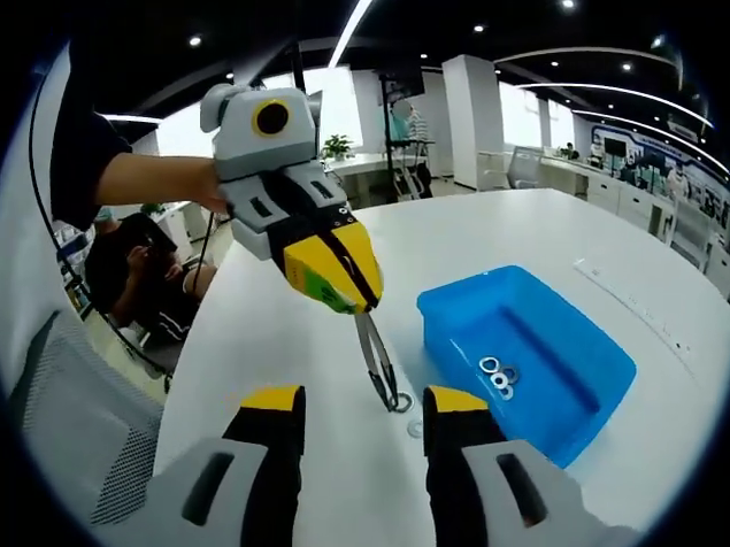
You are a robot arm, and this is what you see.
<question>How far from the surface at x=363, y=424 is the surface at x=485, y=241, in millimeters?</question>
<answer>347 millimeters</answer>
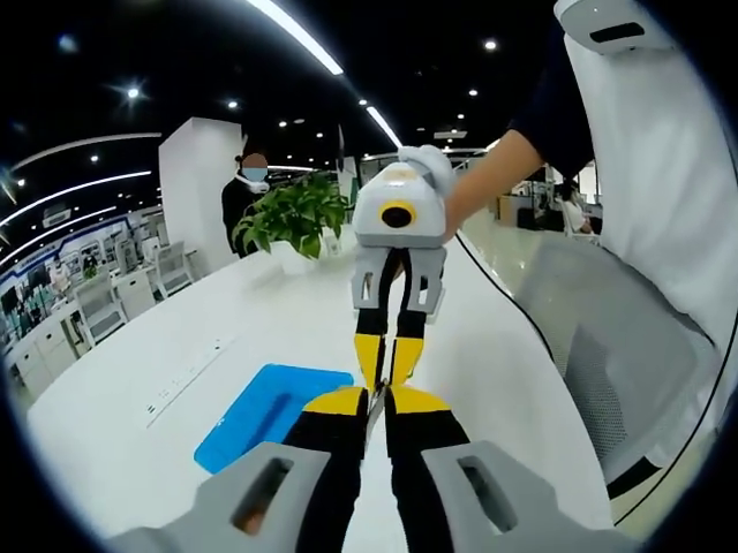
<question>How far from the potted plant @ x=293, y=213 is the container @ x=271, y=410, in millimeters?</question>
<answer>566 millimeters</answer>
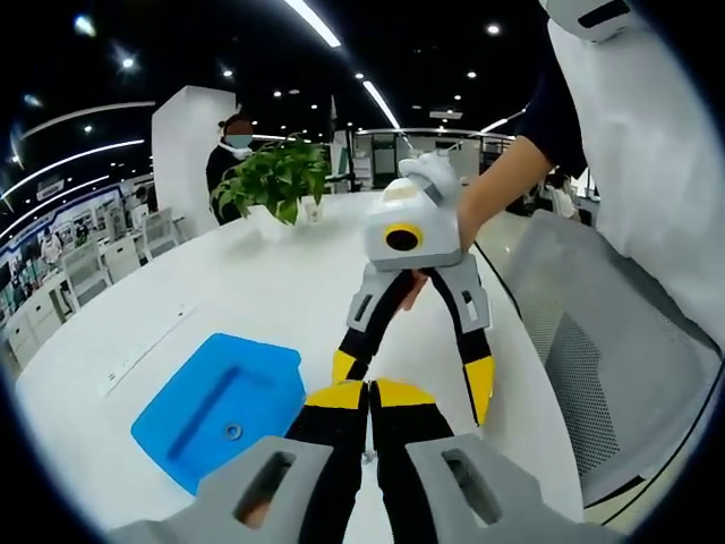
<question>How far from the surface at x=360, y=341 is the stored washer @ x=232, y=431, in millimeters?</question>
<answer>159 millimeters</answer>
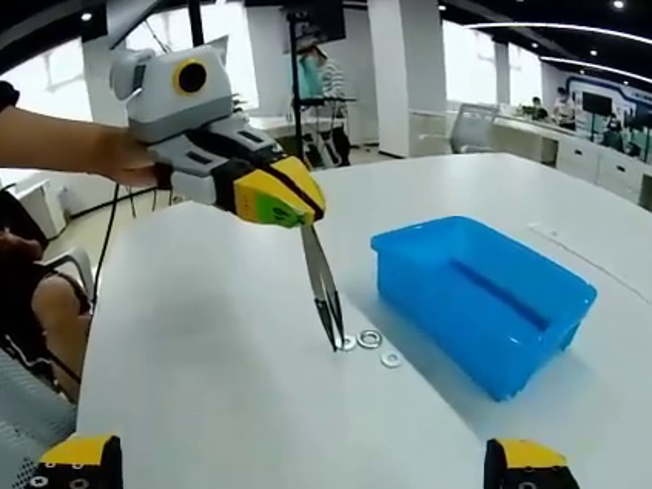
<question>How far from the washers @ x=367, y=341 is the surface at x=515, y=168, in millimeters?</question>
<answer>799 millimeters</answer>
